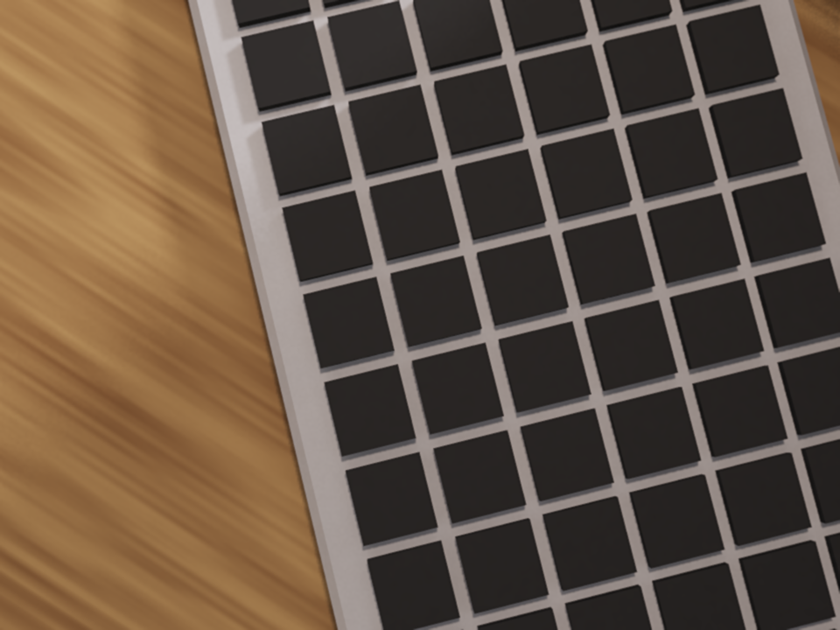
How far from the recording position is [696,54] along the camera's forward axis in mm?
246

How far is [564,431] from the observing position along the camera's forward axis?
237 mm

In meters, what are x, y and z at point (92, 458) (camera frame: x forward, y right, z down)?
(0.251, -0.073, 0.032)

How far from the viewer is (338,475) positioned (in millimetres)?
238

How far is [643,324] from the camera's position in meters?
0.239

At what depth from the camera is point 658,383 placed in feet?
0.791

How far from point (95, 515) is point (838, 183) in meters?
0.178

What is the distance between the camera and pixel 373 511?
23.5cm

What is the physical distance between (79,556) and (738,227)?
161mm

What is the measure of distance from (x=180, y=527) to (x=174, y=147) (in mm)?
85

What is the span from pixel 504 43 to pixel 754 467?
0.105m

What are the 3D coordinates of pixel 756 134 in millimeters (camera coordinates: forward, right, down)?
(243, 72, -39)

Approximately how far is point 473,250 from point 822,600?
0.339 ft

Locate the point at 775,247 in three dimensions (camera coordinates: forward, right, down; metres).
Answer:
(0.241, 0.076, -0.014)

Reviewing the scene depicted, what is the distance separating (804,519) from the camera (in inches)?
9.32

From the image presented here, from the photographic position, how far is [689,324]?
239 millimetres

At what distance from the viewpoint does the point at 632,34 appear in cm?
24.4

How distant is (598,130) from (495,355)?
5.4 cm
